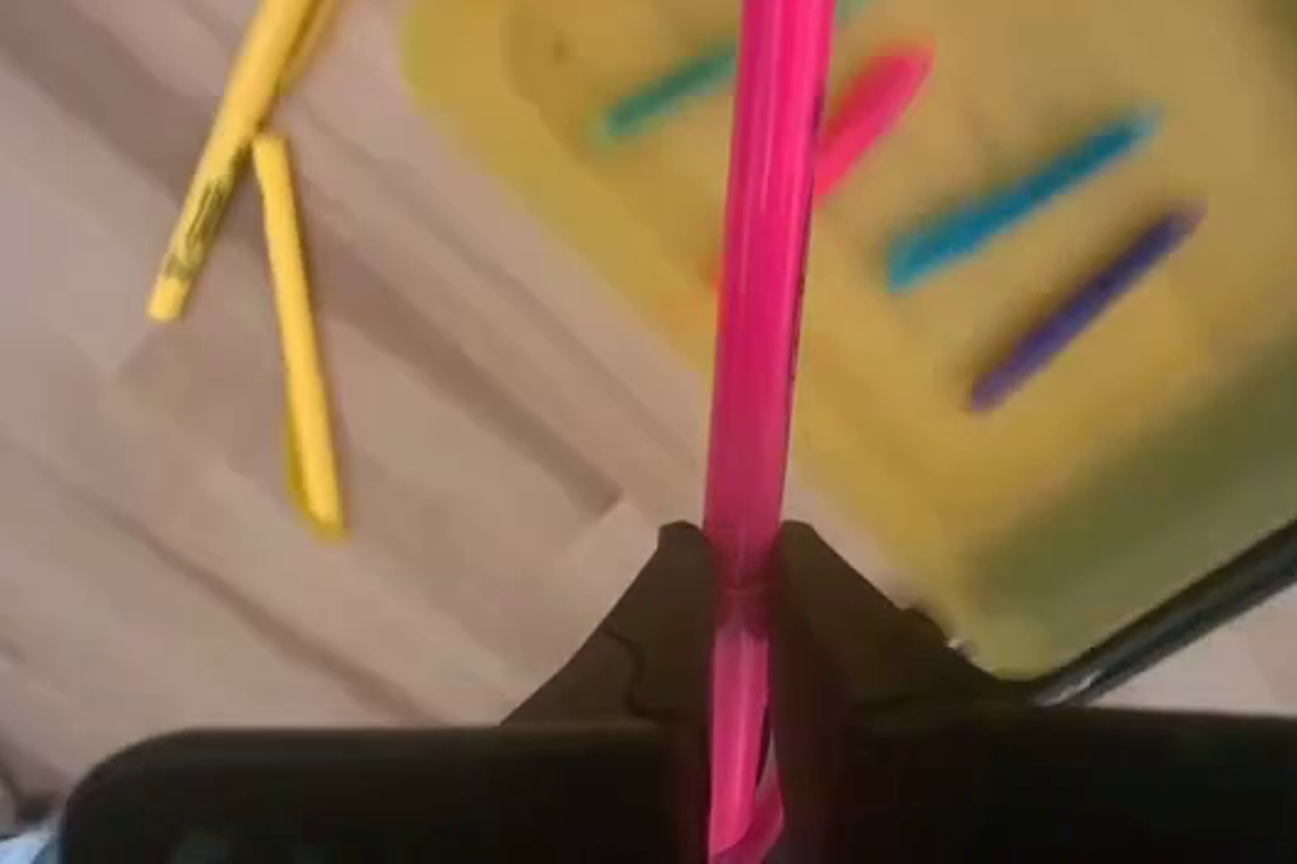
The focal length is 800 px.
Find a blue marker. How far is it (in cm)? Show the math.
Location: (956, 235)
Endpoints: (889, 270), (1156, 127)
Size in pixels = √((1156 - 889)² + (270 - 127)²) = 303 px
Physical size ≈ 9.0 cm
Depth = focal length · physical size / size in pixels = 800 · 9.0 / 303 = 23.8 cm
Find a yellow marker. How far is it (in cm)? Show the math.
Location: (308, 434)
Endpoints: (268, 132), (320, 530)
Size in pixels = √((320 - 268)² + (530 - 132)²) = 401 px
Physical size ≈ 13.4 cm
Depth = focal length · physical size / size in pixels = 800 · 13.4 / 401 = 26.7 cm
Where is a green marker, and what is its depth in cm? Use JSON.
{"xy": [702, 75], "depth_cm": 22.8}
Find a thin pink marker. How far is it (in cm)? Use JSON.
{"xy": [786, 38], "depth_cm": 8.1}
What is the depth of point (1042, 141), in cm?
24.0
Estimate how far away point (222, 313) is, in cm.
25.7
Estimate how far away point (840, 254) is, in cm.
25.4
